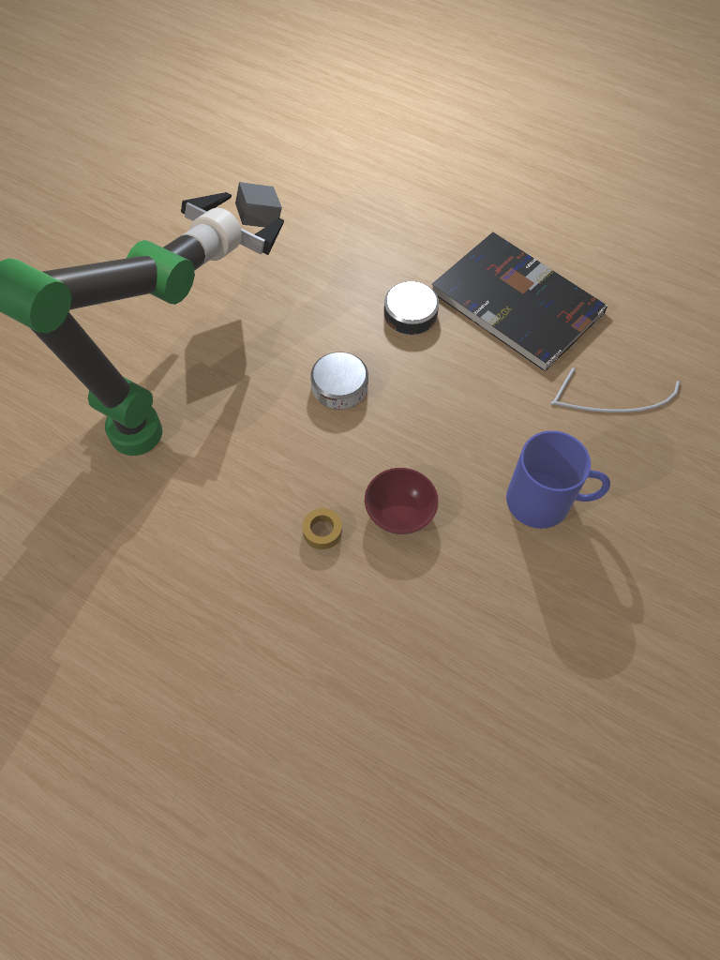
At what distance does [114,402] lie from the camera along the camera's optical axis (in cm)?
103.4

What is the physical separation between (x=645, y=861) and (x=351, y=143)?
1.23 metres

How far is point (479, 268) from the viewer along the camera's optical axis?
1.28 metres

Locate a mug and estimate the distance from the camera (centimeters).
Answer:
(552, 470), 110.6 centimeters

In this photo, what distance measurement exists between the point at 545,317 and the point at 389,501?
0.40 metres

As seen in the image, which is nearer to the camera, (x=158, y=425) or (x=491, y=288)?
(x=158, y=425)

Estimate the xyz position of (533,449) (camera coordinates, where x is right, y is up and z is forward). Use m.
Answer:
(0.232, 0.041, 1.059)

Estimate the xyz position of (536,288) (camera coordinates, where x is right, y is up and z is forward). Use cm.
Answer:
(28.2, 30.6, 126.5)

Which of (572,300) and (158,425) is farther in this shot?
(572,300)

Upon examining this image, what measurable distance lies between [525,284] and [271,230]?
0.42m

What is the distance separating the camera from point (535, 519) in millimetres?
1066

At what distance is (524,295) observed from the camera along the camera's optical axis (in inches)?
49.52

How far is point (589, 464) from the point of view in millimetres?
1006

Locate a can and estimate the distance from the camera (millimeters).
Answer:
(411, 307), 1224 millimeters

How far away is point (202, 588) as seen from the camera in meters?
1.04

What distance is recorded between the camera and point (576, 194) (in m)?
1.39

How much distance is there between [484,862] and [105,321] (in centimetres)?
94.2

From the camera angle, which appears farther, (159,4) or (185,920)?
(159,4)

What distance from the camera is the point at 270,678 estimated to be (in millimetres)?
986
